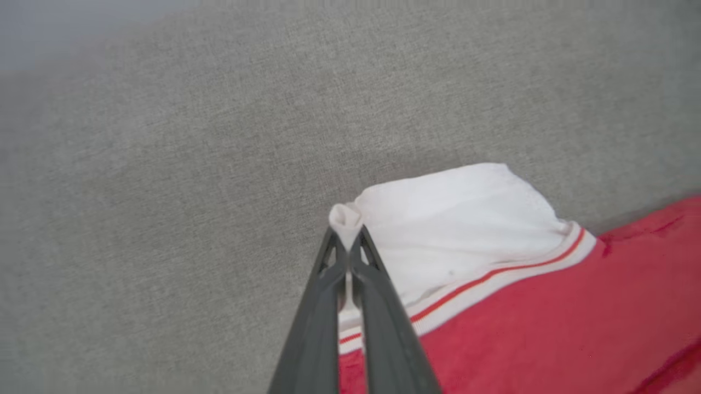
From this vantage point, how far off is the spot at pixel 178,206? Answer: approx. 0.18 m
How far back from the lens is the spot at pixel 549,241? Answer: approx. 0.16 m
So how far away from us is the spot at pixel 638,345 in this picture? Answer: approx. 0.16 m
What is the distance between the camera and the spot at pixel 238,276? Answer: approx. 0.17 m
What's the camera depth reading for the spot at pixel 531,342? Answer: approx. 0.16 m
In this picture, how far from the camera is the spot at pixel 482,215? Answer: approx. 0.16 m
